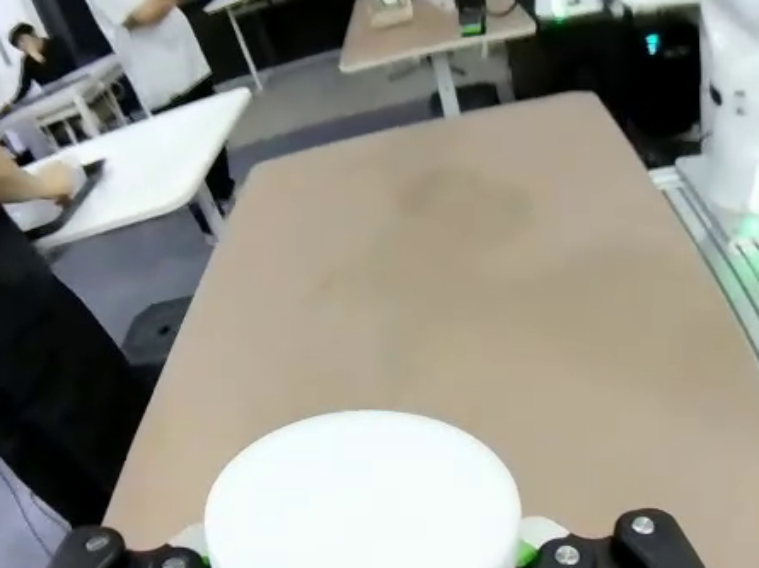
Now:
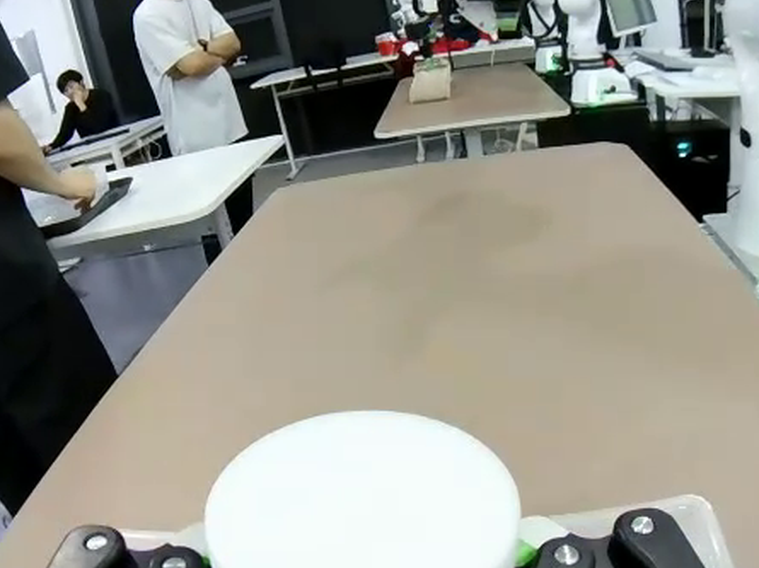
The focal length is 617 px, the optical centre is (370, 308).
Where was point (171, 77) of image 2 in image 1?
[127, 28]
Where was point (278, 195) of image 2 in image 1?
[259, 172]
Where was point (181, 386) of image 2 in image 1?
[207, 429]
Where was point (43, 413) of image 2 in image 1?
[62, 411]
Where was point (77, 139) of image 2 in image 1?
[37, 89]
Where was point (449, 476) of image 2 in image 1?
on the gripper
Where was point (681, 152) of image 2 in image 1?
[650, 47]
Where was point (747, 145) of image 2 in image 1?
[718, 103]
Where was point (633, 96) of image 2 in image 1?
[598, 5]
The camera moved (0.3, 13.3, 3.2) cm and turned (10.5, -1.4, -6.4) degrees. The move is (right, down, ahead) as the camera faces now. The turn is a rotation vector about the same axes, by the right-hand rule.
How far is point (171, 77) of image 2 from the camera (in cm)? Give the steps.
Match in image 1: (127, 28)
Lens distortion: too large to triangulate
Depth ~ 223.0 cm
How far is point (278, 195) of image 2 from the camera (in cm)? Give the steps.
Match in image 1: (259, 172)
Lens distortion: small
Corrected for the turn = (259, 172) rotated by (-10.5, 1.4, 6.4) degrees = (286, 277)
Disparity in y = 277 - 195 = 82 px
Pixels from centre = 277 - 308 = -31 px
Depth = (focal length * move down - pixels from centre * move ahead) / disparity = (617 * 13.3 - (-31) * 3.2) / 82 = (8206.1 - (-99.2)) / 82 = 8305.3 / 82 = 101.3 cm
